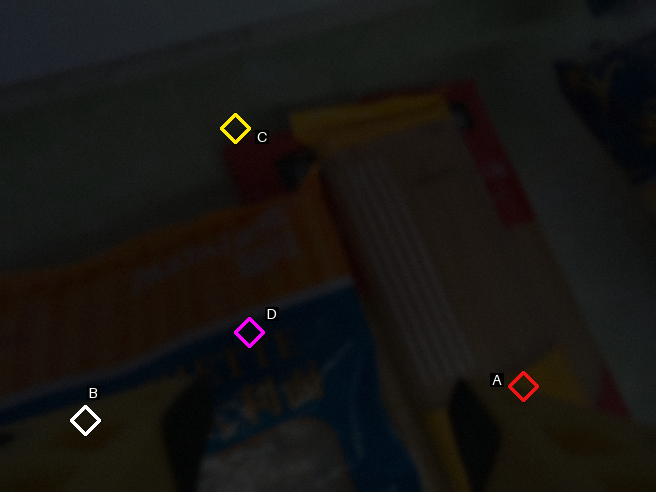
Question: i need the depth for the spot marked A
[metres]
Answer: 0.181 m

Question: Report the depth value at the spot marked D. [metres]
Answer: 0.160 m

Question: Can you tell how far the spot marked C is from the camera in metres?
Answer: 0.247 m

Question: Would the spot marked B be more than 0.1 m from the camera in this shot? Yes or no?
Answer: No

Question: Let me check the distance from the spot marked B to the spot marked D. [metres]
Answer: 0.092 m

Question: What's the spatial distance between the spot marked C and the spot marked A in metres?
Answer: 0.210 m

